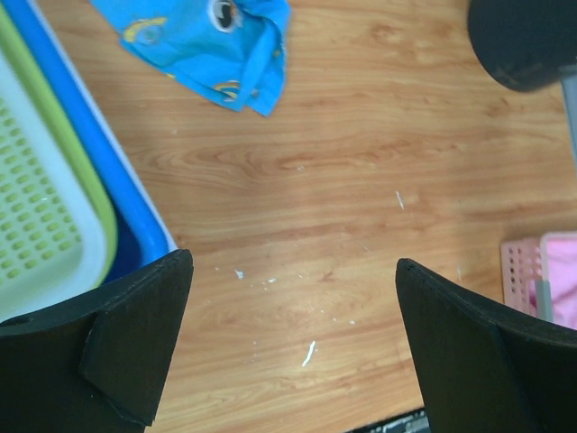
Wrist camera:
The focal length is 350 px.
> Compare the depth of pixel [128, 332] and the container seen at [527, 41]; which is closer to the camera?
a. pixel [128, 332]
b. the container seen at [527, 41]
a.
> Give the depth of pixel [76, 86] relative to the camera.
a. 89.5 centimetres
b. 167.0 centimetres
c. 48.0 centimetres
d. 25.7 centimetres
d.
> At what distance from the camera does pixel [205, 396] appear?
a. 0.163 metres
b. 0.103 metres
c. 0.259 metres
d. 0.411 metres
d.
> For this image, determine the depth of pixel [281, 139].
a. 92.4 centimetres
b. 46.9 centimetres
b.
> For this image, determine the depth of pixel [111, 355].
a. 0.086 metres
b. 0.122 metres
a.
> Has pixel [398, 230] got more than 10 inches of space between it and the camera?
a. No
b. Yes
b.
